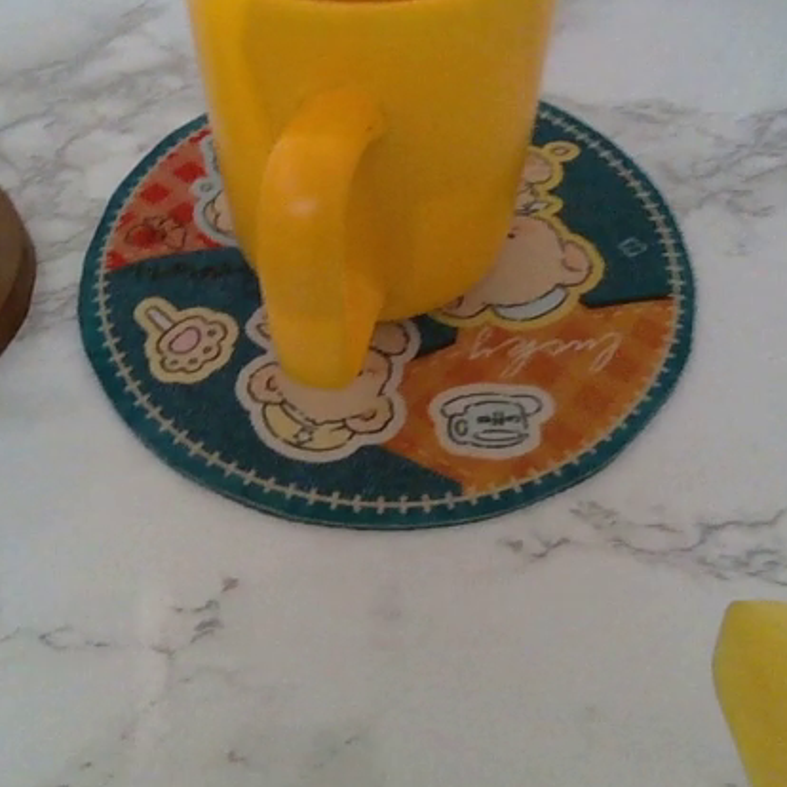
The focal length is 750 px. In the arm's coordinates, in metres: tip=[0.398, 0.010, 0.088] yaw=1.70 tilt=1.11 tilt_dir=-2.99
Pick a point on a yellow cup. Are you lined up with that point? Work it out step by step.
Yellow cup: pixel (371, 97)
Going straight down, the gripper lands at: (360, 753)
Gap right in the picture: about 0.004 m
Gap up in the picture: about 0.093 m
Picture right, in the arm's axes = (cos(yaw), sin(yaw)) = (cos(1.70), sin(1.70)) = (-0.129, 0.992)
Picture up, in the arm's axes = (-sin(yaw), cos(yaw)) = (-0.992, -0.129)
Move = gap right * picture right + gap up * picture up = 0.004 * (-0.129, 0.992) + 0.093 * (-0.992, -0.129) = (-0.093, -0.008) m
Target = tip + move = (0.398, 0.010) + (-0.093, -0.008) = (0.305, 0.002) m
Length of the move = sqrt((-0.093)^2 + (-0.008)^2) = 0.093 m
Lined up (within 0.02 m)? 0.093 >= 0.02, so no
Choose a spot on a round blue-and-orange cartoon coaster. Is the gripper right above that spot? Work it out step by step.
Round blue-and-orange cartoon coaster: pixel (552, 364)
Going straight down, the gripper lands at: (360, 753)
Gap right in the picture: about 0.052 m
Gap up in the picture: about 0.093 m
Picture right, in the arm's axes = (cos(yaw), sin(yaw)) = (cos(1.70), sin(1.70)) = (-0.129, 0.992)
Picture up, in the arm's axes = (-sin(yaw), cos(yaw)) = (-0.992, -0.129)
Move = gap right * picture right + gap up * picture up = 0.052 * (-0.129, 0.992) + 0.093 * (-0.992, -0.129) = (-0.099, 0.040) m
Target = tip + move = (0.398, 0.010) + (-0.099, 0.040) = (0.299, 0.050) m
Length of the move = sqrt((-0.099)^2 + 0.040^2) = 0.107 m
Lined up (within 0.02 m)? 0.107 >= 0.02, so no
